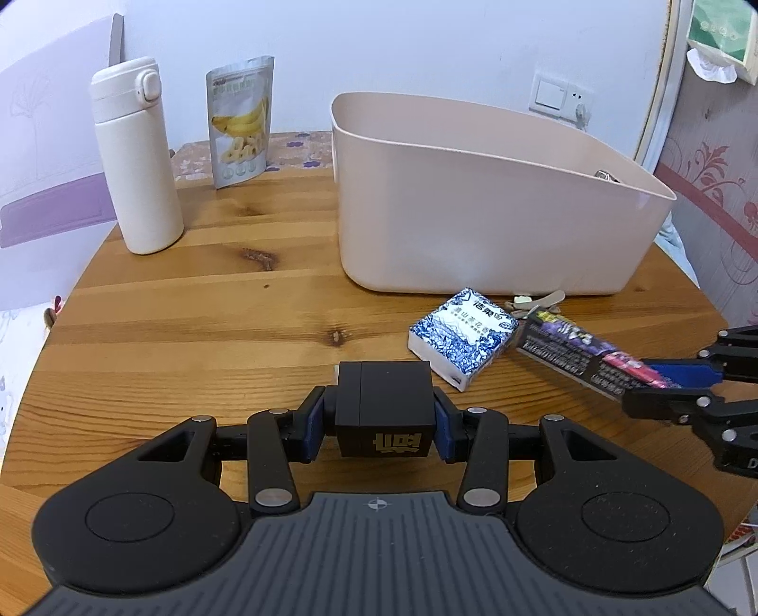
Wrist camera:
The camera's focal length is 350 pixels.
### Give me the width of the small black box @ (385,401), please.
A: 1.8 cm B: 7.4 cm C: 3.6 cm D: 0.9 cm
C: 3.6 cm

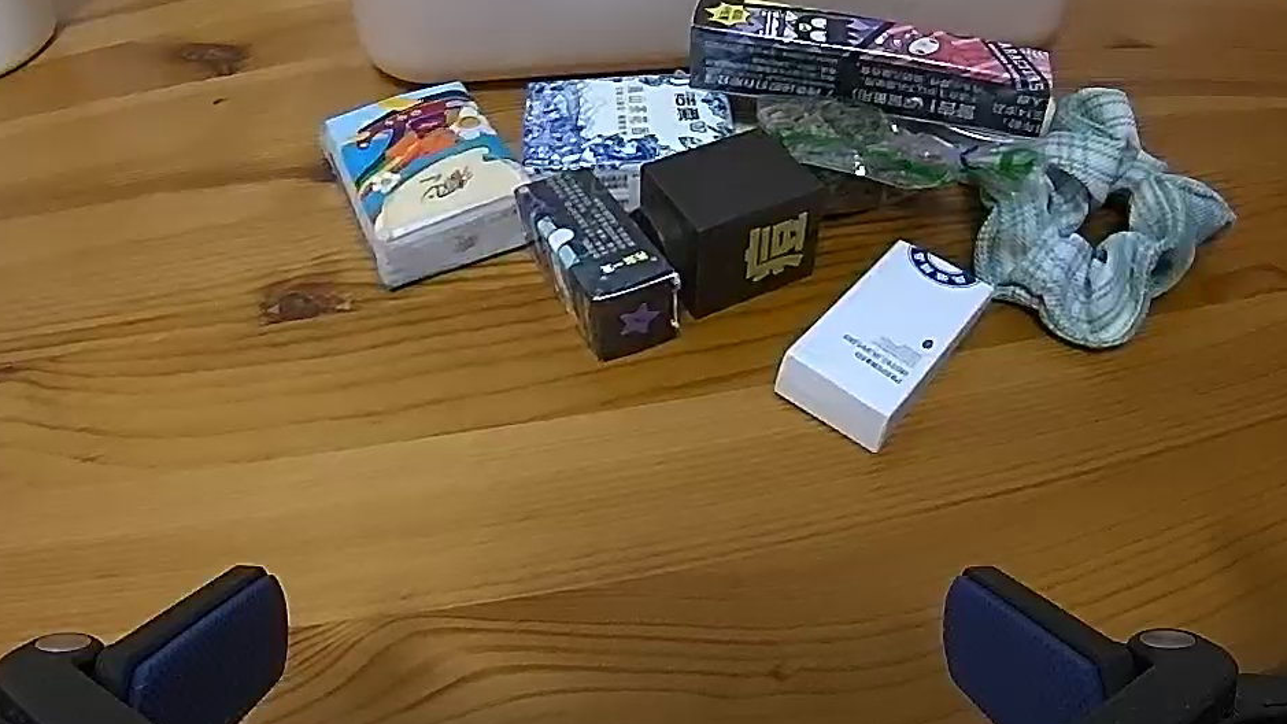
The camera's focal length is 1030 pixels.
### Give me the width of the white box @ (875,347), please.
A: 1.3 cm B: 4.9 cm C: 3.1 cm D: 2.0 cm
C: 3.1 cm

